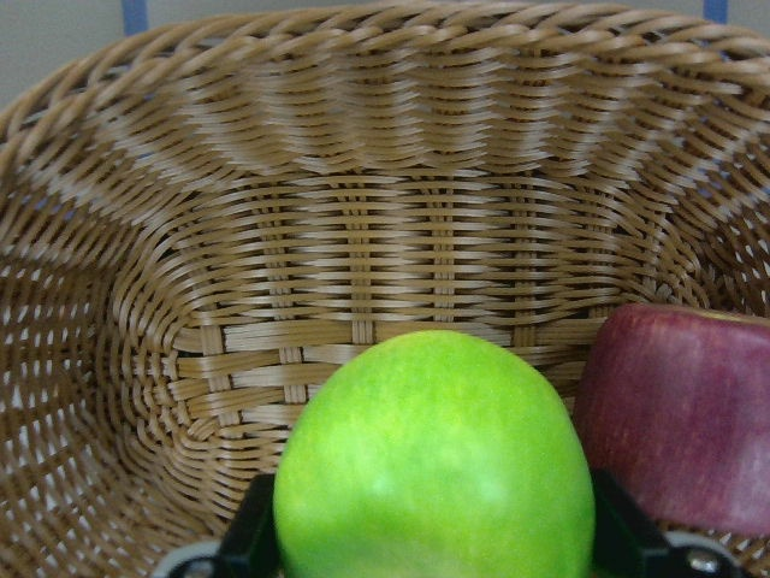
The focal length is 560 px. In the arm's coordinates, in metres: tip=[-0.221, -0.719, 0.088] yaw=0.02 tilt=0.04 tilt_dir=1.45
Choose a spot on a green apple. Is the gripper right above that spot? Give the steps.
Green apple: at (434, 460)
Going straight down, the gripper lands at: (428, 490)
Gap right in the image ≈ -0.001 m
Gap up in the image ≈ 0.019 m
Image right, in the arm's axes = (cos(yaw), sin(yaw)) = (cos(0.02), sin(0.02)) = (1.000, 0.020)
Image up, in the arm's axes = (-sin(yaw), cos(yaw)) = (-0.020, 1.000)
Move = gap right · image right + gap up · image up = -0.001 · (1.000, 0.020) + 0.019 · (-0.020, 1.000) = (-0.001, 0.019) m
Target = tip + move = (-0.221, -0.719) + (-0.001, 0.019) = (-0.222, -0.700) m
Length of the move = √((-0.001)² + 0.019²) = 0.019 m
Lined up (within 0.02 m)? 0.019 < 0.02, so yes
